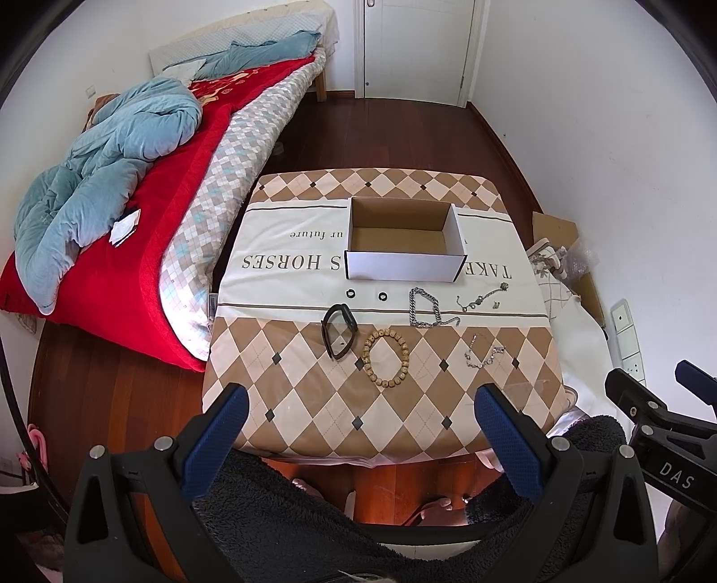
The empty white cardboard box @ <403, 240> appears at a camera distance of 0.481 metres.
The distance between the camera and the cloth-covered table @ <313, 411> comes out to 0.347 metres.
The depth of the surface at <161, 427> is 0.704 metres.
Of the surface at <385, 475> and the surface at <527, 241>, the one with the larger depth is the surface at <527, 241>.
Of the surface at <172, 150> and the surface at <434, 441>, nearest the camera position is the surface at <434, 441>.
